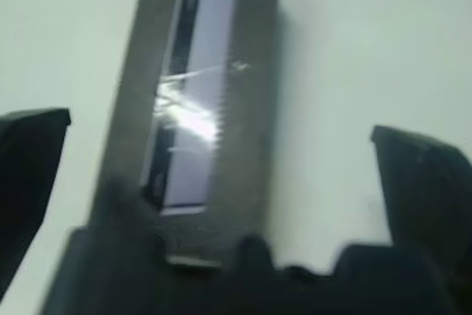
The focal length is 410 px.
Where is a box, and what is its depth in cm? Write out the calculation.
Position in the image: (192, 124)
Edge pixels: (116, 102), (274, 116)
Apparent size = √((274 − 116)² + (116 − 102)²) = 159 px
Real size ≈ 5.7 cm
Depth = focal length × real size ÷ apparent size = 410 × 5.7 ÷ 159 = 14.7 cm
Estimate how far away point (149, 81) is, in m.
0.150
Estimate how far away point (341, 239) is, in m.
0.145
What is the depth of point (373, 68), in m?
0.165
